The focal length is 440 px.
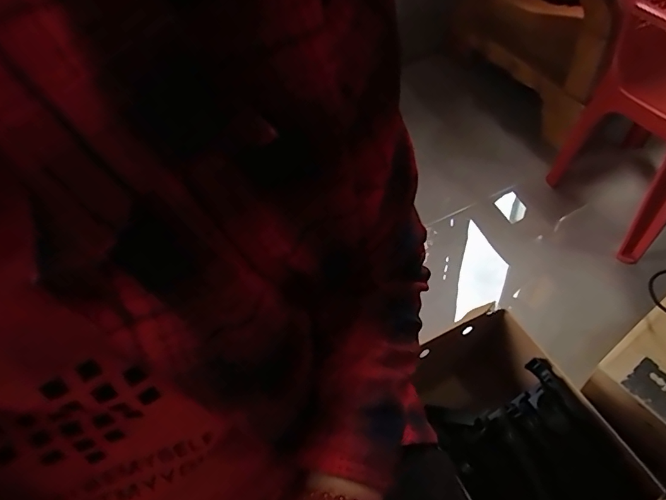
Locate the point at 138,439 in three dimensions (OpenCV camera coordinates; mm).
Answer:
(-87, 88, 216)

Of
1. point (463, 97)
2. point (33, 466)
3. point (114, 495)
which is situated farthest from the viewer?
point (463, 97)

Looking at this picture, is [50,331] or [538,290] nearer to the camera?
[50,331]

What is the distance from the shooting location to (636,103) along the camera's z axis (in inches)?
34.75

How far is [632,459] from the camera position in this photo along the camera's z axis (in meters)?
0.573

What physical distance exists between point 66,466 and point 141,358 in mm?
70

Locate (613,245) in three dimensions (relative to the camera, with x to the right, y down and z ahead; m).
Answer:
(0.740, -0.011, 1.071)

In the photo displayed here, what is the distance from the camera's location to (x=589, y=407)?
625mm

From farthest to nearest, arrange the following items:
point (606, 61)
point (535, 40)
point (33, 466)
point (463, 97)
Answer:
point (463, 97), point (535, 40), point (606, 61), point (33, 466)

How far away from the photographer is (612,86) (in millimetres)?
923

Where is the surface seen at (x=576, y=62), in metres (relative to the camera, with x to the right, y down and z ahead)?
(0.655, -0.502, 1.117)

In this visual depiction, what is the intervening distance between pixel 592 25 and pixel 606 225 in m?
0.506

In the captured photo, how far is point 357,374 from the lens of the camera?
0.267 metres

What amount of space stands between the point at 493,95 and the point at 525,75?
0.123 m

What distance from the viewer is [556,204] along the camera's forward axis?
119.4 cm

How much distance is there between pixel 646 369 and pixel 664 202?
472 millimetres

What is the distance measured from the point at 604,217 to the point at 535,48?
0.539m

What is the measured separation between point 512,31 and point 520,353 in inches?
42.39

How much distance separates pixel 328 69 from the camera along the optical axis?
16.6 centimetres

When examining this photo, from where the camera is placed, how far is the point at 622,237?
3.545ft

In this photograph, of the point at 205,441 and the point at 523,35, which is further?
the point at 523,35

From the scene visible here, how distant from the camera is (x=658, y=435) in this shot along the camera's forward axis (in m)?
0.604
